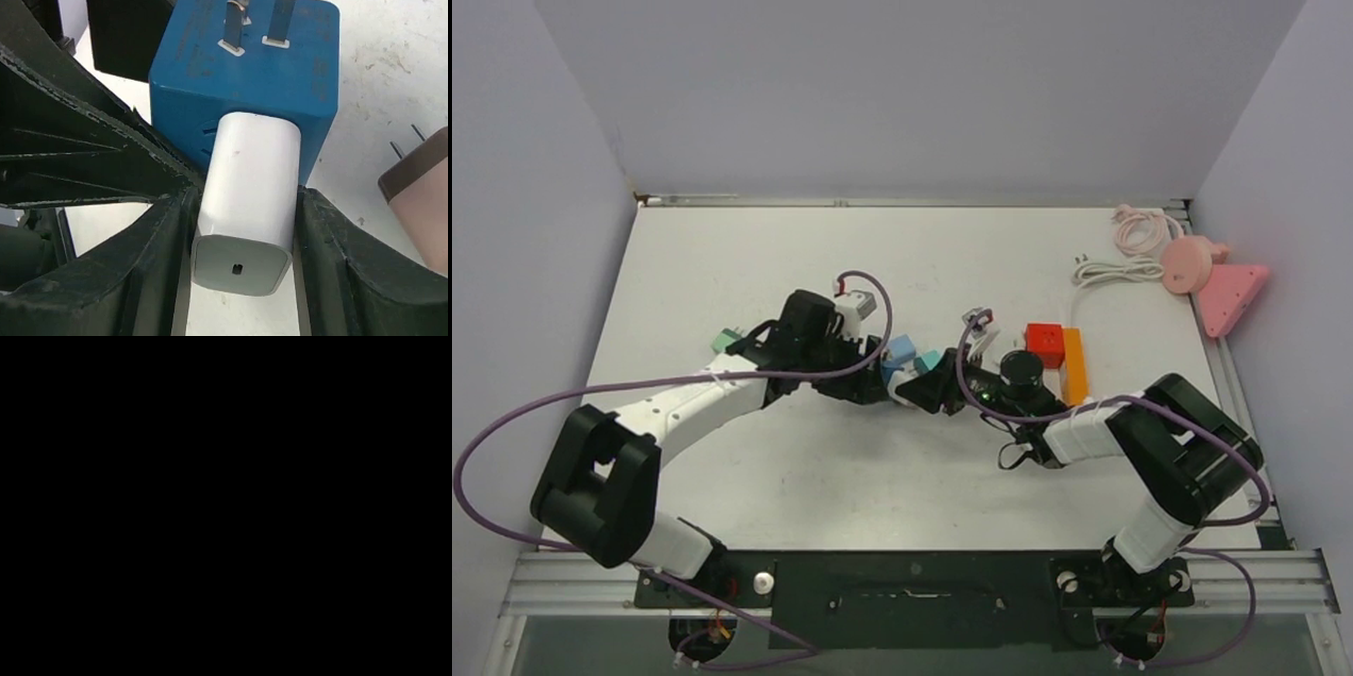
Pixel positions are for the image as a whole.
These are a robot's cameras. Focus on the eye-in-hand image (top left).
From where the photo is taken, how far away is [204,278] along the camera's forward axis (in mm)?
138

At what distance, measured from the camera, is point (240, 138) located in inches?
5.27

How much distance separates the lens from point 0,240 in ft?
1.48

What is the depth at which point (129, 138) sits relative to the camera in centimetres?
15.4

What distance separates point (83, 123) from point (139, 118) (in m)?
0.02

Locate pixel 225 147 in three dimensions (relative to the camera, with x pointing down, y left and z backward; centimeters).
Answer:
(-0.6, -0.1, -13.4)

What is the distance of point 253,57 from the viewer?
0.484ft

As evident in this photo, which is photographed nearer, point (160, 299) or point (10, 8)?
point (160, 299)

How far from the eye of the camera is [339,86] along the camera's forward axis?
26.2 cm

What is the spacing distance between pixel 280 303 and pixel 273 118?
0.14 metres

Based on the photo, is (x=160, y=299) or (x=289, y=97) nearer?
(x=160, y=299)

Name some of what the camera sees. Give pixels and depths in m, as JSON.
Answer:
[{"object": "white rectangular plastic plug", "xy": [248, 192], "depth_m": 0.125}]

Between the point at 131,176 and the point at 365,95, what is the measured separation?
14.3 centimetres

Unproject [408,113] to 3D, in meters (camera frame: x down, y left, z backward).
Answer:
(-0.027, -0.092, -0.223)

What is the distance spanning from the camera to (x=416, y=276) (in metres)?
0.07

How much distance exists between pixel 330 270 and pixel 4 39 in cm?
10.4

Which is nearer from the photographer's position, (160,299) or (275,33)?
(160,299)

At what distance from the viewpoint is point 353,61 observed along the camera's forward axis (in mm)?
260
